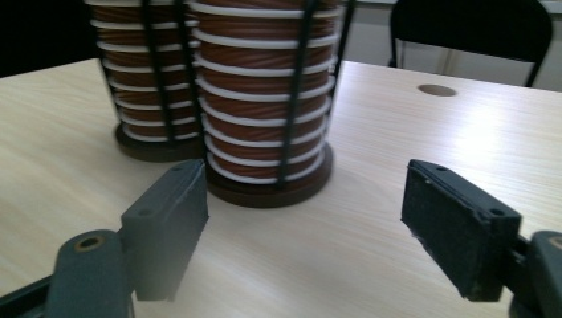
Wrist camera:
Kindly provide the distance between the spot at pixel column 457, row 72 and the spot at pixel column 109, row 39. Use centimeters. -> ~158.8 cm
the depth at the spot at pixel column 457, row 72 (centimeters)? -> ~139.8 cm
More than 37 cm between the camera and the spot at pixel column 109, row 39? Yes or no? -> No
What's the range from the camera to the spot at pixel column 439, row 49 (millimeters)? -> ~1383 mm
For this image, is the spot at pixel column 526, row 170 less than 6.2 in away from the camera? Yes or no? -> No
